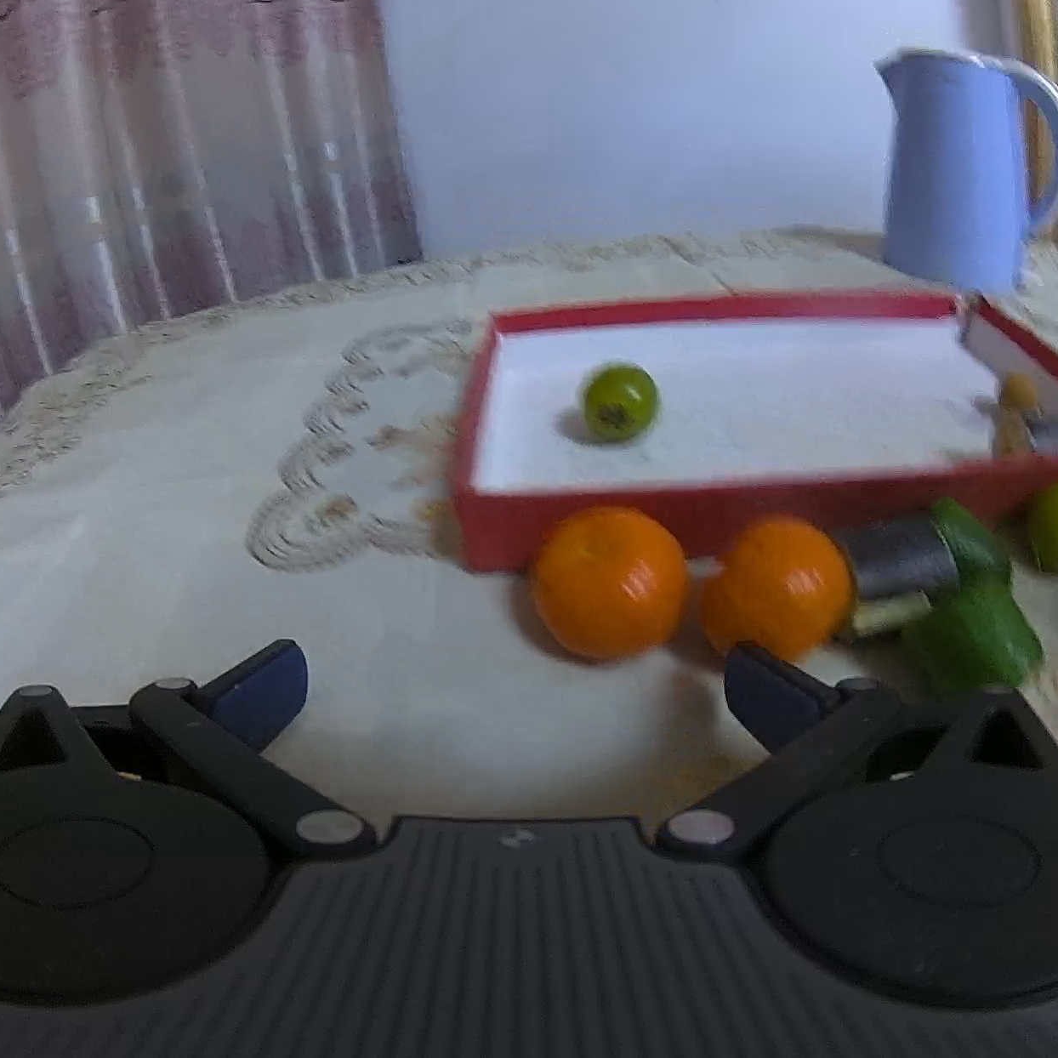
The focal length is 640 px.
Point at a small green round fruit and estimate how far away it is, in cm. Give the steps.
Location: (621, 395)
Endpoints: (620, 365), (620, 441)
Size in the image = 441 - 365 = 76 px
Real size ≈ 3.3 cm
Depth = focal length · real size / size in the image = 640 · 3.3 / 76 = 27.8 cm
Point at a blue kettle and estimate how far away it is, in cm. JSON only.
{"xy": [961, 218], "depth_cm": 42.7}
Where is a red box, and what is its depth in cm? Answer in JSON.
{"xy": [503, 526], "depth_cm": 21.1}
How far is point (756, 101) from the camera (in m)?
0.93
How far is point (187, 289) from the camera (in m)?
0.87
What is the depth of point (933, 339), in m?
0.33
